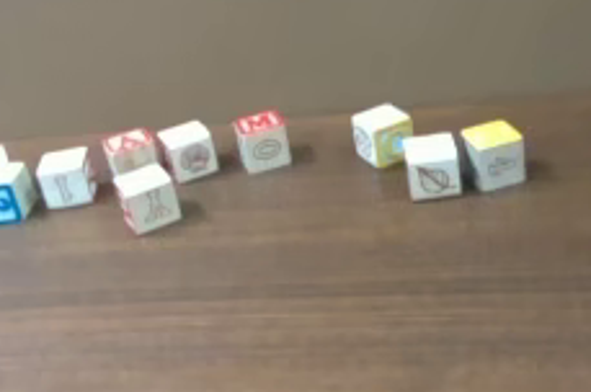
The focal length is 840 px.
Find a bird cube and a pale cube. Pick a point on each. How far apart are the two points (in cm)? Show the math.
Bird cube: pixel (380, 125), depth ≈ 54.4 cm
Pale cube: pixel (432, 150), depth ≈ 50.1 cm
Offset across the image ≈ 3.4 cm
Depth offset = 54.4 - 50.1 = 4.3 cm
Distance = √(offset across the image² + depth offset²) = √(3.4² + 4.3²) = 5.5 cm
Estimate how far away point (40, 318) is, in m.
0.452
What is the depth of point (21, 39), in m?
0.648
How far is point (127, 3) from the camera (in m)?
0.627
